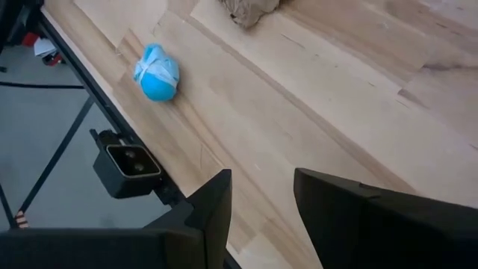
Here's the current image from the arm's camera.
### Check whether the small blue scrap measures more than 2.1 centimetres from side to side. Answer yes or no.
yes

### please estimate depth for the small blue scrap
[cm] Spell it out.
twenty-three centimetres

